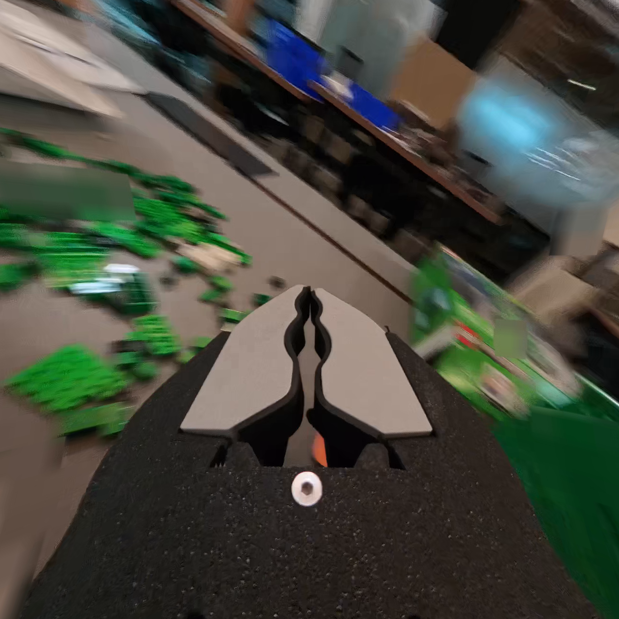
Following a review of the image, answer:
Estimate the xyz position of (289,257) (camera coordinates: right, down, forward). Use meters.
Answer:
(-0.027, -0.068, 0.342)

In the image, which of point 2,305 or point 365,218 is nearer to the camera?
point 2,305

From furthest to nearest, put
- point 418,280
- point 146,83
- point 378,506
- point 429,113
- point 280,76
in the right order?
point 280,76
point 429,113
point 146,83
point 418,280
point 378,506

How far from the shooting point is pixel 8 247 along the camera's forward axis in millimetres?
172

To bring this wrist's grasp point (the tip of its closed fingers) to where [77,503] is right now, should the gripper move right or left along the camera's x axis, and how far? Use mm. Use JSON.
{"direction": "left", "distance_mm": 105}

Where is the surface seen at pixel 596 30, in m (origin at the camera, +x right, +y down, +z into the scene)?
(2.558, -2.492, 2.316)

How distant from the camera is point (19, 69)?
236 millimetres

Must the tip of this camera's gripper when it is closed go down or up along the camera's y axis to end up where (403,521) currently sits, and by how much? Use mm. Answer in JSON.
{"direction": "down", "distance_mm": 47}

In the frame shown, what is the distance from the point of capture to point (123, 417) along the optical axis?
14.0cm

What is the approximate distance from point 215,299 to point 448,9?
159.3 cm

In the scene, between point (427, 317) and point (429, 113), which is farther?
point (429, 113)

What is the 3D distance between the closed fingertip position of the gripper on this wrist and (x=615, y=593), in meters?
0.185

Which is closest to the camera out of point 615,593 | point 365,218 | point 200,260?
point 615,593

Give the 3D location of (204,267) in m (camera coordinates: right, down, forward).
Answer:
(-0.099, -0.040, 0.244)

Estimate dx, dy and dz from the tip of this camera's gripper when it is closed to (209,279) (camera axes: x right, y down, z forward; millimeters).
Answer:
(-95, -19, 102)

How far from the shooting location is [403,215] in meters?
1.835

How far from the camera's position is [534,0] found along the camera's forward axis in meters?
2.384

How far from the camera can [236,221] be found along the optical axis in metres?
0.336

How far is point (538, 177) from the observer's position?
2895 mm

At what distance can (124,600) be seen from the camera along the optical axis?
37 mm

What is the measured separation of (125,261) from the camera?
0.213 m

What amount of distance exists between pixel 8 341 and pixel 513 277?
172.55 inches

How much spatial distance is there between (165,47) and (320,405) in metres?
2.698

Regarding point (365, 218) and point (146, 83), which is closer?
point (146, 83)

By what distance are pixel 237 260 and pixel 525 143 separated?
3.902 m

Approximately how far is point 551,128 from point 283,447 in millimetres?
4059

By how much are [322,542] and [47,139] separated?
0.403 metres
